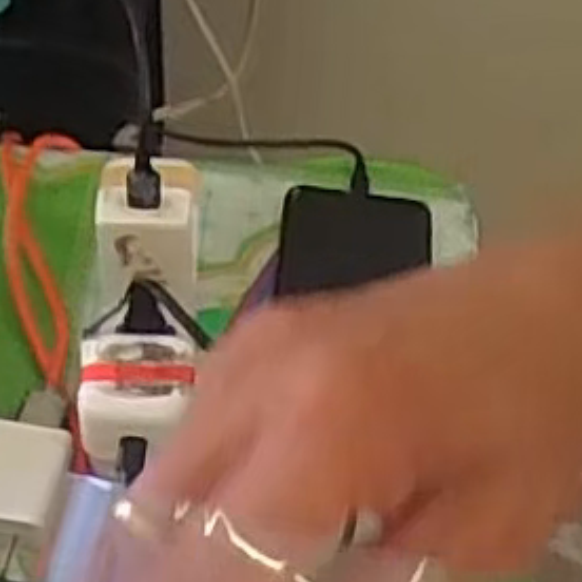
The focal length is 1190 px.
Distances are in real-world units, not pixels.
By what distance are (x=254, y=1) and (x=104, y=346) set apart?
729 mm

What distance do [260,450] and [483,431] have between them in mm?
37

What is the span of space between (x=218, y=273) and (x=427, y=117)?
842 mm

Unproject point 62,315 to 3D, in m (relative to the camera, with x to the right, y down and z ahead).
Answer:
(-0.109, 0.012, 0.567)

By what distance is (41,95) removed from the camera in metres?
0.930

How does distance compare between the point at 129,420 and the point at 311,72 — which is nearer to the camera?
the point at 129,420

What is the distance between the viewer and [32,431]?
477 mm

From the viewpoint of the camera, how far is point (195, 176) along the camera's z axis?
623 mm

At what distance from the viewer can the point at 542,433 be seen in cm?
20.3

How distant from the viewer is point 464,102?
4.456 feet

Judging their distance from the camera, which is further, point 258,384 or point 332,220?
point 332,220

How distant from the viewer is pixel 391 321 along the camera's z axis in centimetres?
20.3

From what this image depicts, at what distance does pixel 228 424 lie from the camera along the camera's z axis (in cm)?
19.9

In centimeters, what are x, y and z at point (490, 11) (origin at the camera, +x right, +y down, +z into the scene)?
(20.3, -28.4, 123.0)

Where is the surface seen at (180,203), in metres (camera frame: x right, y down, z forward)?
(-0.047, -0.037, 0.507)

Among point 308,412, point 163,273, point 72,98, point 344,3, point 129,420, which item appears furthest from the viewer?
point 344,3

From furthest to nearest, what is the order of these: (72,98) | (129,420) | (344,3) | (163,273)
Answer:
(344,3) > (72,98) > (163,273) > (129,420)

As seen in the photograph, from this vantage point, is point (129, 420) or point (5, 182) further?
point (5, 182)

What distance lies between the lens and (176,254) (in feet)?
1.668

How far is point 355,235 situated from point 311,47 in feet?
2.194

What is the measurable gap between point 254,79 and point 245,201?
2.163 feet

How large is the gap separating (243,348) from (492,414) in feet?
0.144

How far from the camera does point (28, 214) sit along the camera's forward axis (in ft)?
1.949
